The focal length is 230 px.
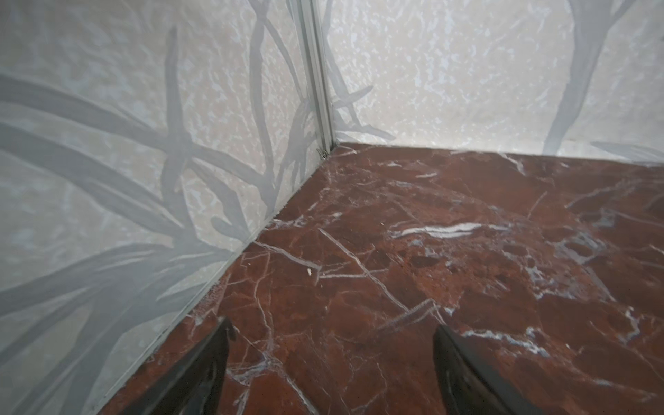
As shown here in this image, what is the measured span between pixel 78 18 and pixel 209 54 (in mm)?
116

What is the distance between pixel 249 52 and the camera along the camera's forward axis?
0.33 metres

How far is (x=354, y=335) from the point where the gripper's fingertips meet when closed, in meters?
0.12

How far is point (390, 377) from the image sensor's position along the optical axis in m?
0.17

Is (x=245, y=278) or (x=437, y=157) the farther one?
(x=437, y=157)

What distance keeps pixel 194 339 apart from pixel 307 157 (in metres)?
0.36

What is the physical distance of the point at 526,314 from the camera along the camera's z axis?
18.9 cm

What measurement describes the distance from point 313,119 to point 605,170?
0.45 m

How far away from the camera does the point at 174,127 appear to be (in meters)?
0.27

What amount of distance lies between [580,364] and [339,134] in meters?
0.46

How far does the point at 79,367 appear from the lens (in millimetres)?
223

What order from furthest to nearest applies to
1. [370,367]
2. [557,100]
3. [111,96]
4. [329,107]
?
[329,107] > [557,100] > [111,96] > [370,367]

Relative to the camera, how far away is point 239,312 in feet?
0.76

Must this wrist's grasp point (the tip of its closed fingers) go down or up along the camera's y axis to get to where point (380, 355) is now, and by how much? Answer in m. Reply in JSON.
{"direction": "down", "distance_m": 0.059}

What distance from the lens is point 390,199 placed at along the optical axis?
0.33 metres

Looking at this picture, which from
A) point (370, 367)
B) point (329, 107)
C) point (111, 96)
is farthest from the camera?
point (329, 107)

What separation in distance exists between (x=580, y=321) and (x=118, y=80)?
438 mm

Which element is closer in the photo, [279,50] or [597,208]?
[597,208]

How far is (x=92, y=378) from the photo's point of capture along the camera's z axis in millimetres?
232

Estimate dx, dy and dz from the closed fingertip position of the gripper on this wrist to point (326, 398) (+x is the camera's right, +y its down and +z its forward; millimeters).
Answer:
(-2, 80, 76)

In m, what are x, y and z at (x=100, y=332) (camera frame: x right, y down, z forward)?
(-0.232, 0.118, 0.234)

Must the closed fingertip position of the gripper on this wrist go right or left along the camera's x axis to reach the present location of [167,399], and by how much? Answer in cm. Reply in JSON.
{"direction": "left", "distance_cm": 4.3}

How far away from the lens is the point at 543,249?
23.0 cm

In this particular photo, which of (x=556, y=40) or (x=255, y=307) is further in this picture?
(x=556, y=40)

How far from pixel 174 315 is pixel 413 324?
0.933 ft

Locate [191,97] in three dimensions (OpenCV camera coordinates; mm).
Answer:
(-165, -120, 276)

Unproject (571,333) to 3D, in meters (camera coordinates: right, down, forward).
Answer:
(0.181, 0.089, 0.175)
